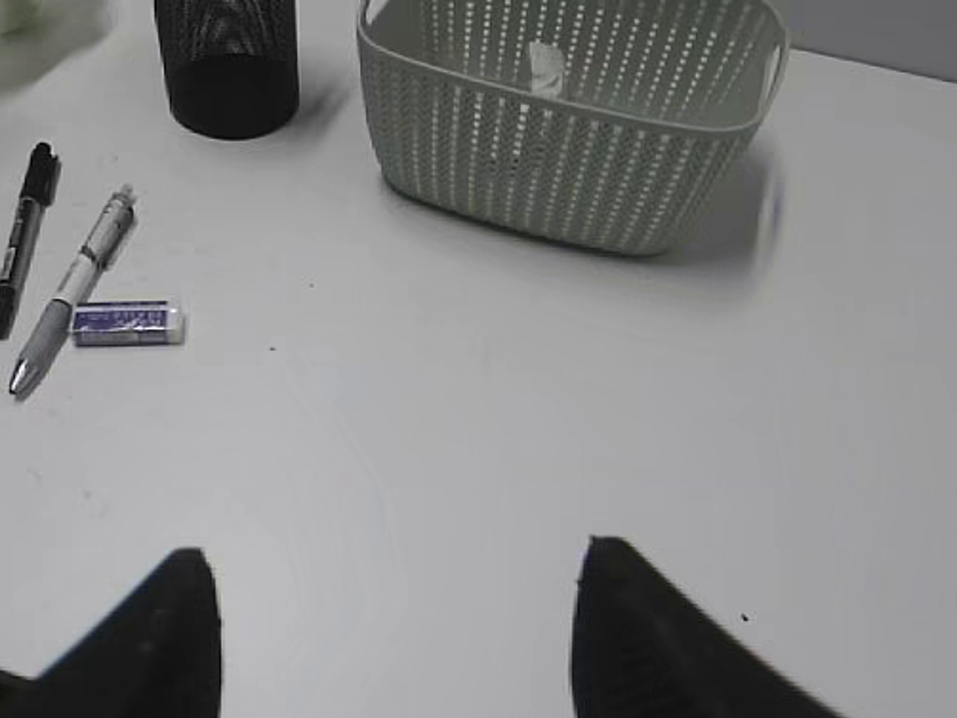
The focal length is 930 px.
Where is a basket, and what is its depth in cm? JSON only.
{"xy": [605, 166], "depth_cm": 44.1}
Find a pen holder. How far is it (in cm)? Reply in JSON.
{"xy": [227, 48], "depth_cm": 50.0}
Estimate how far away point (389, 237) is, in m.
0.49
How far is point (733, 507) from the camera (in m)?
0.40
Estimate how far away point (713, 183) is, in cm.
44.8
